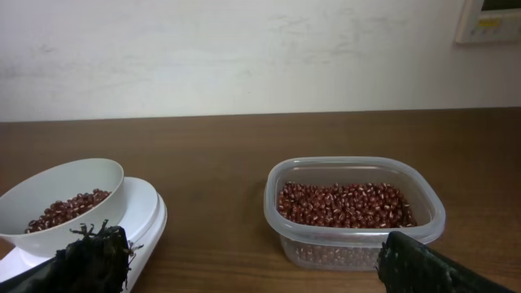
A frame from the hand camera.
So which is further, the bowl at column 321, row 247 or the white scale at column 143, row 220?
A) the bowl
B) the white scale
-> B) the white scale
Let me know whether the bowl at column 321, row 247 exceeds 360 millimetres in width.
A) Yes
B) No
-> B) No
